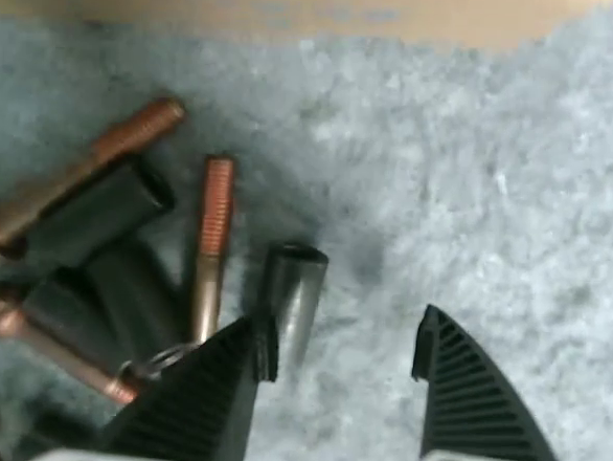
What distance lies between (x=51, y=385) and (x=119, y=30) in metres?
0.114

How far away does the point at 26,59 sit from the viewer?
0.446 ft

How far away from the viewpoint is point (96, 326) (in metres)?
0.138

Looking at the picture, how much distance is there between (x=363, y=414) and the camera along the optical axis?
0.497 ft

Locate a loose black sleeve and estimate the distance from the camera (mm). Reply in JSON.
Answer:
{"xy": [297, 288], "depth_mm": 129}

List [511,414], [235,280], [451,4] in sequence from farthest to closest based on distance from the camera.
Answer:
[235,280] → [451,4] → [511,414]

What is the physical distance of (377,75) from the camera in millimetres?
130

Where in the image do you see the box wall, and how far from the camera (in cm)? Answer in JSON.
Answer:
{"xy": [280, 12], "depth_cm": 12.6}

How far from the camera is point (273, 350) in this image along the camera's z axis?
0.387ft

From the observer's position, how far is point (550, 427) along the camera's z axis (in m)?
0.148

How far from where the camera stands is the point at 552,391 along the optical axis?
0.146m

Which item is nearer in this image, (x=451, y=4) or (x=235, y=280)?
(x=451, y=4)

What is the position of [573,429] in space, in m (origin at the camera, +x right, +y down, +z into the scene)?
(0.084, 0.063, 0.148)

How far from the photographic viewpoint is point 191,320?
14.0 cm

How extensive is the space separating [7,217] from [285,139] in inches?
3.19

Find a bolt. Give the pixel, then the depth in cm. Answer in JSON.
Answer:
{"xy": [213, 243], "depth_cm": 13.6}

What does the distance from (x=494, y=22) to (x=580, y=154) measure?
0.043 metres

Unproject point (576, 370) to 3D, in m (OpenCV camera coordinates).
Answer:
(0.083, 0.043, 0.144)

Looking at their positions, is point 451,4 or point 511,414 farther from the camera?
point 451,4
